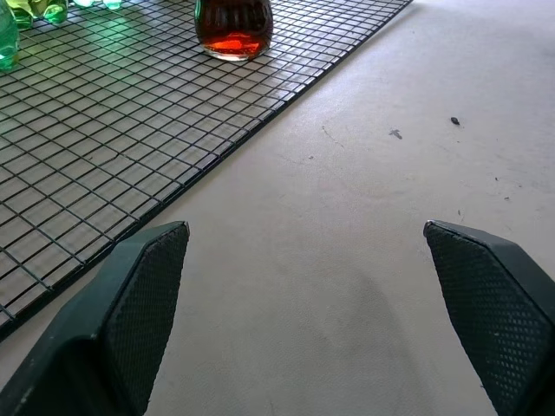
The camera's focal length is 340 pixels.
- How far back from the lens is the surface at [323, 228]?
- Somewhere near 14.3 cm.
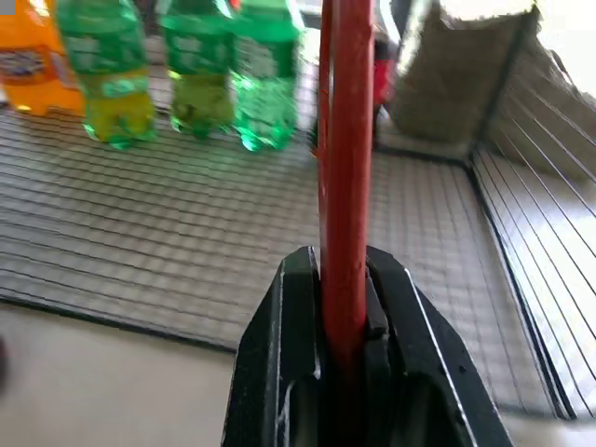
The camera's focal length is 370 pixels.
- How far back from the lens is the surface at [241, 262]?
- Somewhere near 23.6 cm.
